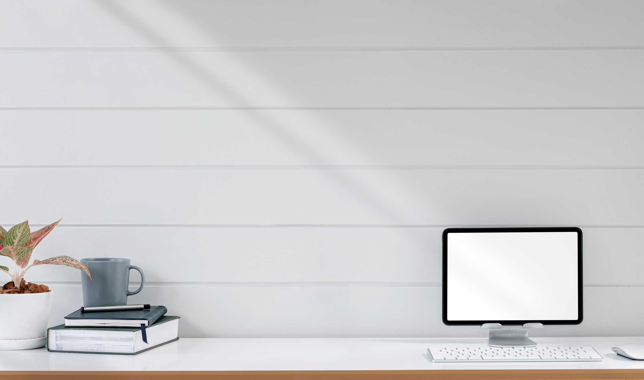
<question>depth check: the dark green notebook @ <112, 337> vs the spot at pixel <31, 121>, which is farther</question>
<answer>the spot at pixel <31, 121></answer>
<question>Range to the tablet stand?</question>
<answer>0.951 metres</answer>
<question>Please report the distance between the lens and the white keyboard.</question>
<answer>0.856 metres</answer>
